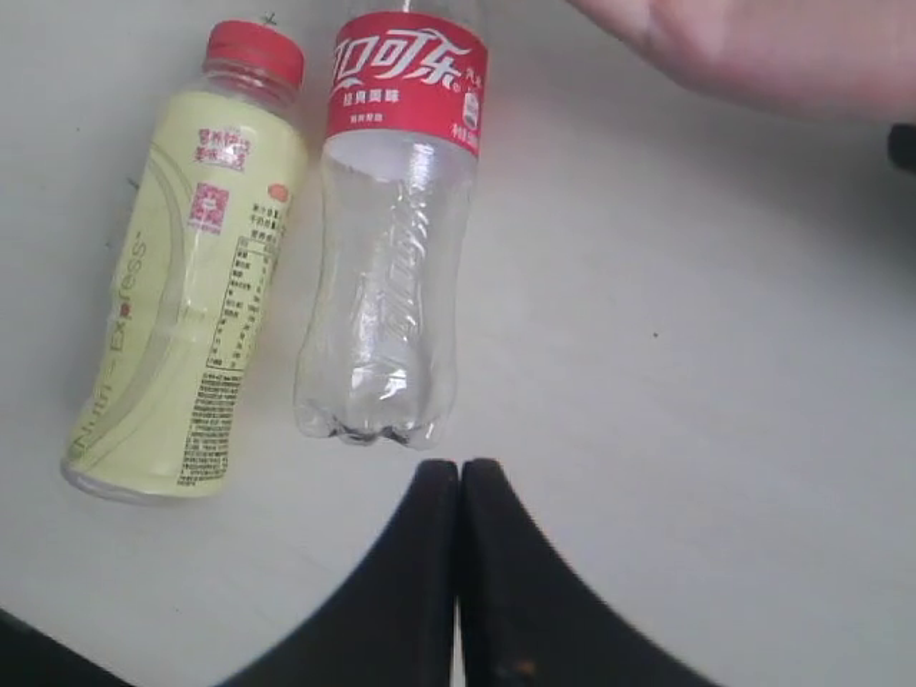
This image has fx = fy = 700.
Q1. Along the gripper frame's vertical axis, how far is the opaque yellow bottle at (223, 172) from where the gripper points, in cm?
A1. Go 2.8 cm up.

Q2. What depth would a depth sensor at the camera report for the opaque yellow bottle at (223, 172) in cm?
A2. Maybe 27.6 cm.

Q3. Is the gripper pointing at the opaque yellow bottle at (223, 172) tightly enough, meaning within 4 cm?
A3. nope

